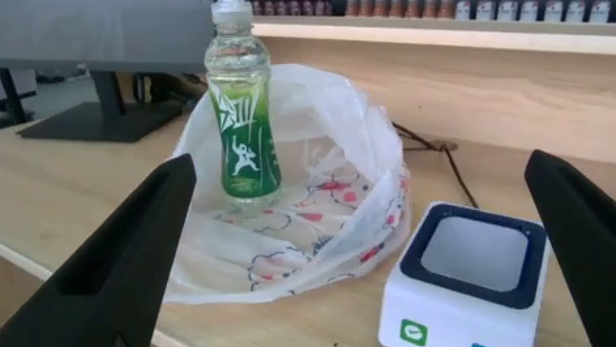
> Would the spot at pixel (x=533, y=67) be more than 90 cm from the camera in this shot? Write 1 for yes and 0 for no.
0
